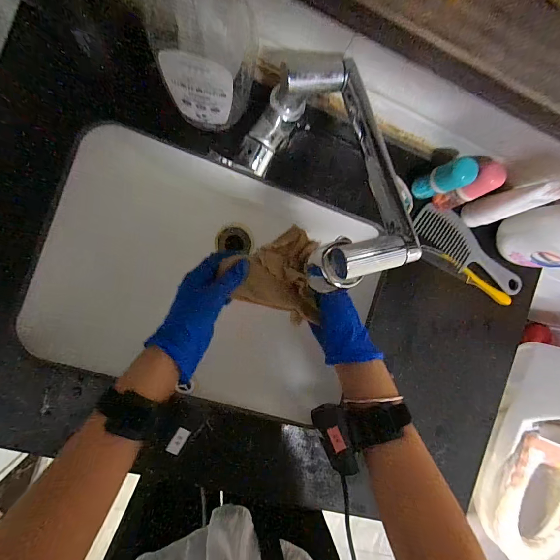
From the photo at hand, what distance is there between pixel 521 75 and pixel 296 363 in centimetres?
46.1

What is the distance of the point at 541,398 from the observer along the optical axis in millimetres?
960

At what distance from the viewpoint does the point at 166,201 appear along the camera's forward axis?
0.51 meters

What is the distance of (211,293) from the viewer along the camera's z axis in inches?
14.43

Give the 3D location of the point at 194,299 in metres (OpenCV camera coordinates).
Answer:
(-0.097, 0.023, 0.355)

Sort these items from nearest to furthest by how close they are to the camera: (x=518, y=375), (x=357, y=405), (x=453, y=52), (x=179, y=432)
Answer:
(x=453, y=52), (x=179, y=432), (x=357, y=405), (x=518, y=375)

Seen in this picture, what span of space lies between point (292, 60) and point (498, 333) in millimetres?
499

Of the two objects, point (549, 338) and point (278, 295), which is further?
point (549, 338)

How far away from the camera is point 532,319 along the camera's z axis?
129.0 cm

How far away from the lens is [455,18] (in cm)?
12.5

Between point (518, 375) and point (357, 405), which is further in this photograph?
point (518, 375)

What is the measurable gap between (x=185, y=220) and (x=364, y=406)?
0.41 metres

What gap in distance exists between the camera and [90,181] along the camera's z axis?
412mm

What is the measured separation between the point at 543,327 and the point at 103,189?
1560mm

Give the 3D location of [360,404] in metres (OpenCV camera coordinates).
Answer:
(0.089, 0.137, 0.343)

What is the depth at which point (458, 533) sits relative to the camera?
0.28 meters

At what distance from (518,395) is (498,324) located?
28.09 inches

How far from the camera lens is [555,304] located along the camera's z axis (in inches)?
45.83

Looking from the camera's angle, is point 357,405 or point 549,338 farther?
point 549,338

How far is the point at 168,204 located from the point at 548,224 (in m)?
0.55

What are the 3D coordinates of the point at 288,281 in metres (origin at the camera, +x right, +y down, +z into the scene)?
(0.011, 0.002, 0.398)

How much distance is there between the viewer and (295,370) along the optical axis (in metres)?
0.53

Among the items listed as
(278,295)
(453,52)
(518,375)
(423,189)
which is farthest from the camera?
(518,375)
